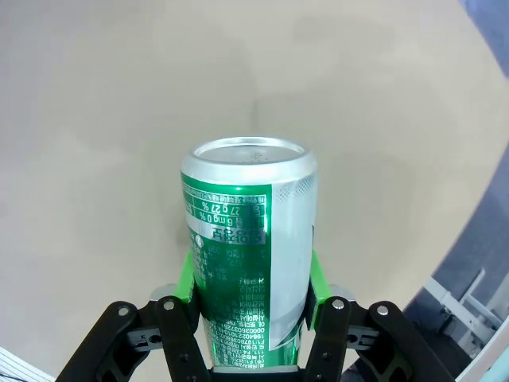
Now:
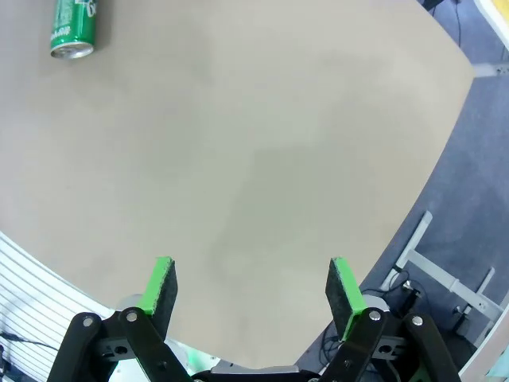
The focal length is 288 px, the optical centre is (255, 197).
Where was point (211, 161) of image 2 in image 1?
[155, 260]
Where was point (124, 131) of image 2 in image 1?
[38, 217]
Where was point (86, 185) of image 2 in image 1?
[11, 275]
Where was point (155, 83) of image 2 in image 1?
[66, 149]
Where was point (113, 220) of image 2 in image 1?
[49, 314]
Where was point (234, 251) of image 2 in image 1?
hidden
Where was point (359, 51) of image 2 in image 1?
[385, 87]
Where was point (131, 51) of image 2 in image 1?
[32, 97]
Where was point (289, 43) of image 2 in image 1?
[277, 74]
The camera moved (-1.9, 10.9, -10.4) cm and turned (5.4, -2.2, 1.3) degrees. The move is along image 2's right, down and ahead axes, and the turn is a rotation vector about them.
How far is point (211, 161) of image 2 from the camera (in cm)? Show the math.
Same point in image 1: (155, 260)
Lens distortion: too large to triangulate
Depth by eye ≈ 31.0 cm
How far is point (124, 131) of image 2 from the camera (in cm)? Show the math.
Same point in image 1: (38, 217)
Lens distortion: too large to triangulate
Depth by eye ≈ 28.9 cm
